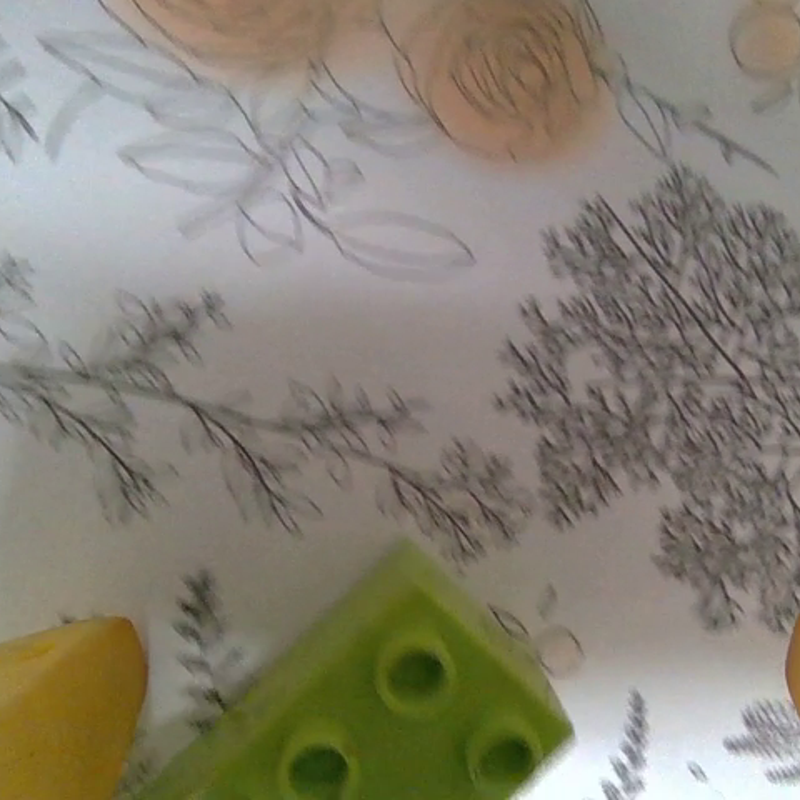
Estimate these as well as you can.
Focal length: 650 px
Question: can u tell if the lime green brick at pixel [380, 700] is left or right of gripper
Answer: It's left for the lime green brick at pixel [380, 700].

